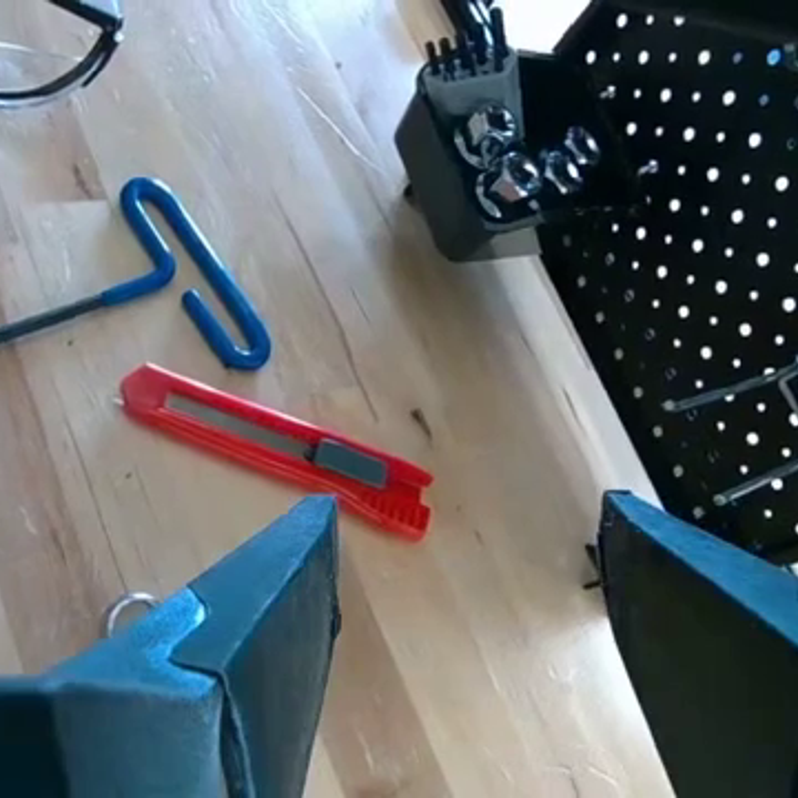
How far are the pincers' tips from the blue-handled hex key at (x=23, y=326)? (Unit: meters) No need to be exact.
0.24 meters

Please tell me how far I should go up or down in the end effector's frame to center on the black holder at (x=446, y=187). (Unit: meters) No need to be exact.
0.03 meters up

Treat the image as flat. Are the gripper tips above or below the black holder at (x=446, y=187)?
below

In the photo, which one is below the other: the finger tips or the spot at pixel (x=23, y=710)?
the spot at pixel (x=23, y=710)

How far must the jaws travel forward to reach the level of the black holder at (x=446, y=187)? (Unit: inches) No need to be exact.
11 inches

